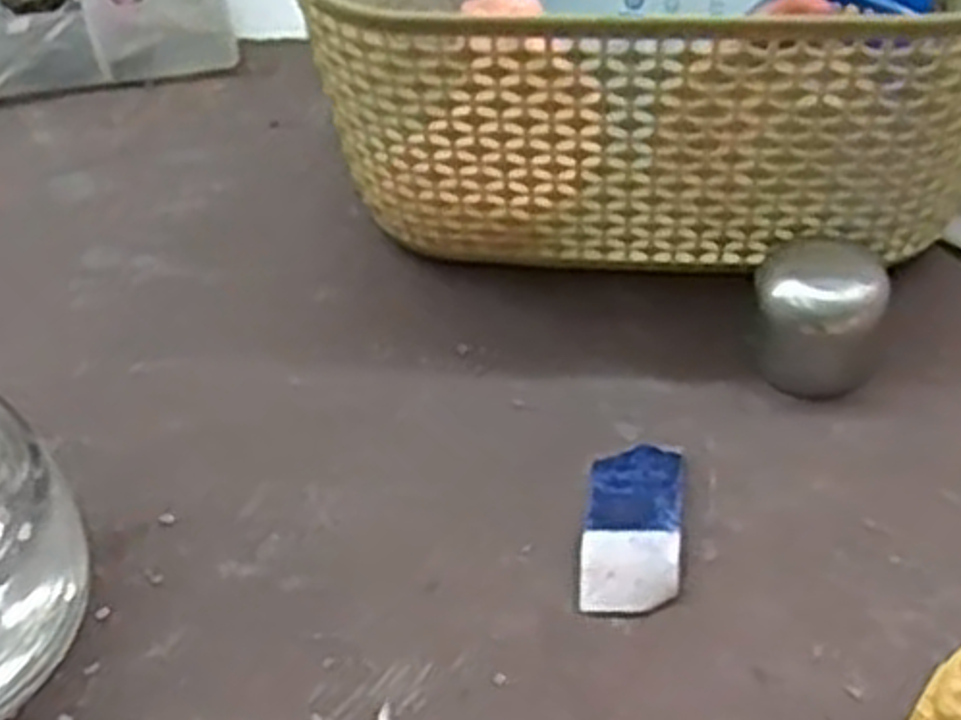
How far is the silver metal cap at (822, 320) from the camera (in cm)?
30.8
